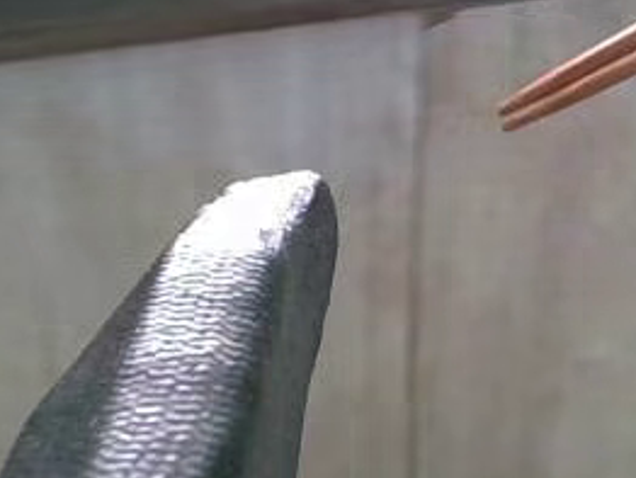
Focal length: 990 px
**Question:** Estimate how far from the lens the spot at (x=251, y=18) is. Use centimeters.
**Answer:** 38.0

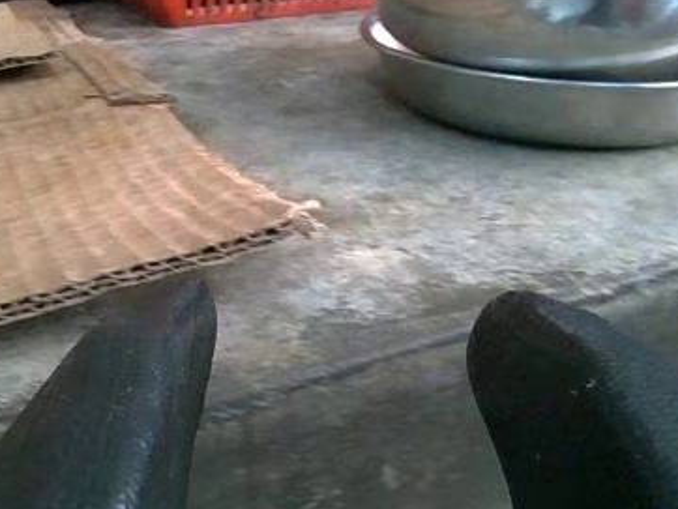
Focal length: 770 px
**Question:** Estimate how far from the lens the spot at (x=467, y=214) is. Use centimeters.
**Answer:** 22.7

